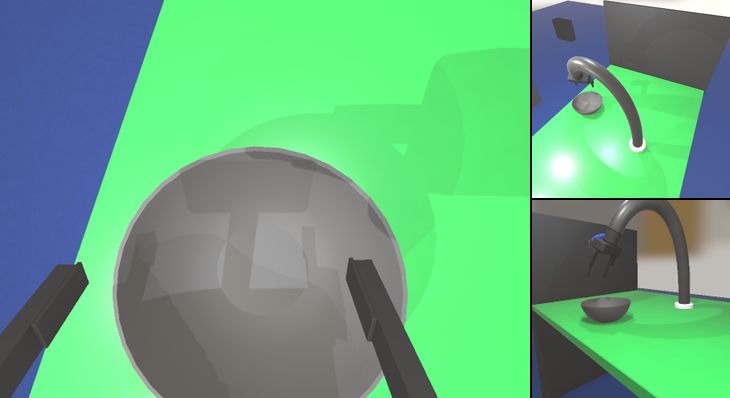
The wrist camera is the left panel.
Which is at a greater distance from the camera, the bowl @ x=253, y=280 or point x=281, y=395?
The bowl @ x=253, y=280, I'd say.
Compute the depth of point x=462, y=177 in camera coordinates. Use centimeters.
Point x=462, y=177 sits about 27.1 centimeters away.
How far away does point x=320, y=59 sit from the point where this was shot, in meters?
I'd say 0.275 meters.
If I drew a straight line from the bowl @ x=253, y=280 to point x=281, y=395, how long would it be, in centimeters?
Around 8.8 centimeters, point to point.
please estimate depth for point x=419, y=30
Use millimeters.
Roughly 271 millimeters.
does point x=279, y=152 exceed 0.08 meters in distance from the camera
Yes
